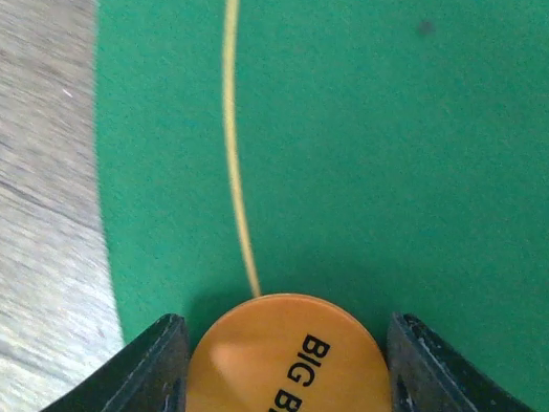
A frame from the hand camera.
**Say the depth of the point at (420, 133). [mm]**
~97 millimetres

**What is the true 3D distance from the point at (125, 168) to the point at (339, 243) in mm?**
~57 millimetres

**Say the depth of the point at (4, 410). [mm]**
~108 millimetres

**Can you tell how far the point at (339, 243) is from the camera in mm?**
~98 millimetres

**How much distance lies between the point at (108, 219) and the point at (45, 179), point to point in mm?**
~21 millimetres

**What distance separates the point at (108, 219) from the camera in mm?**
~105 millimetres

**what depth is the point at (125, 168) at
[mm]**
~104 millimetres

